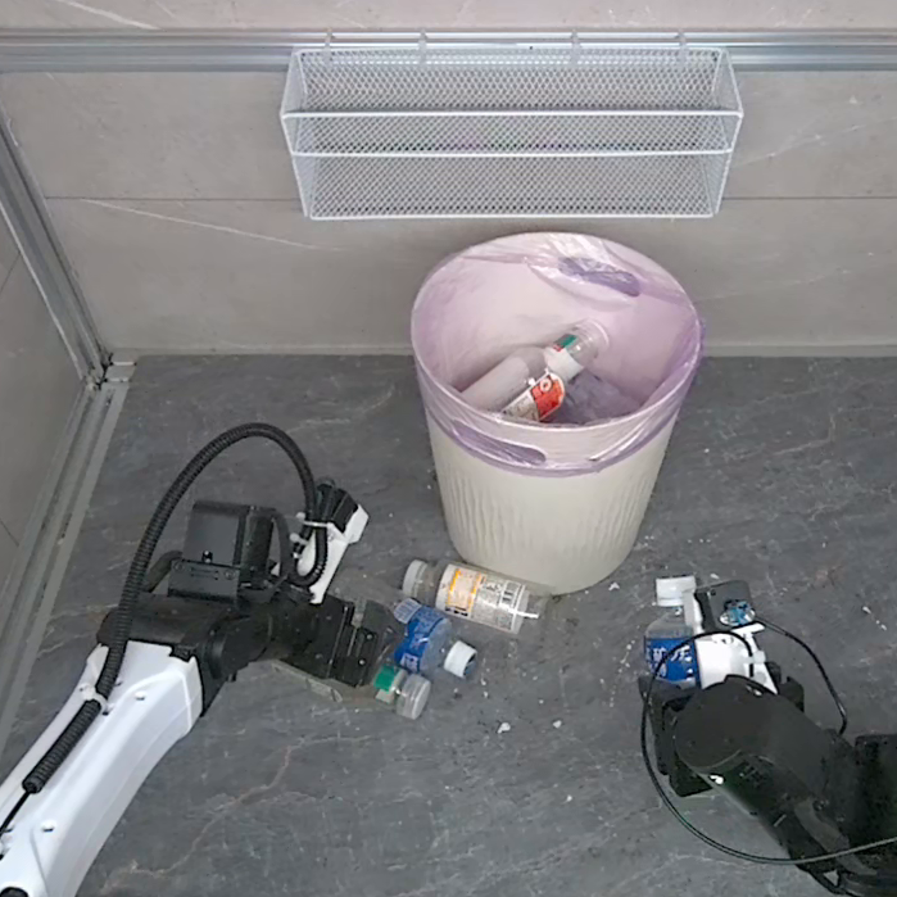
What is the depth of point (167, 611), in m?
0.61
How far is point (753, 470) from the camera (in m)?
1.12
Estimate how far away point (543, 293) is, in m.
0.96
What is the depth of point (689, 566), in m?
1.03
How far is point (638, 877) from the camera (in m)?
0.83
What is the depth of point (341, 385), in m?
1.20
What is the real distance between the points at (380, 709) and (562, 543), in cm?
24.2
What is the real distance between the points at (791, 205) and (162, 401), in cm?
80.6
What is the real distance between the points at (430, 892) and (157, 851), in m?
0.25
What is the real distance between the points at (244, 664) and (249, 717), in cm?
30.9
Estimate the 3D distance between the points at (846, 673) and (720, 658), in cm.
37.8
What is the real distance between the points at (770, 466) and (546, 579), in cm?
33.0
